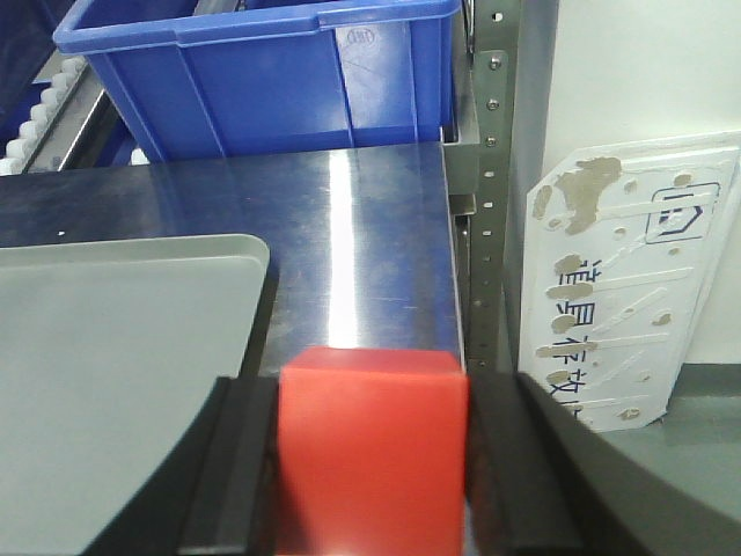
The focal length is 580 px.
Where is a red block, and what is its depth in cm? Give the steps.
Position in the image: (372, 446)
Endpoints: (276, 450), (464, 453)
Size in the image = √((464 - 276)² + (453 - 450)²) = 188 px
True size ≈ 3.2 cm
Depth = focal length · true size / size in the image = 580 · 3.2 / 188 = 9.9 cm
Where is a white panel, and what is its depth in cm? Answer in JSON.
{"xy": [624, 279], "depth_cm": 95.1}
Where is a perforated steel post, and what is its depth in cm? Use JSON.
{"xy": [497, 175], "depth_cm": 77.6}
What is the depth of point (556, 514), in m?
0.080
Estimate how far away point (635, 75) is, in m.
0.772
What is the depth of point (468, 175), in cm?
61.8
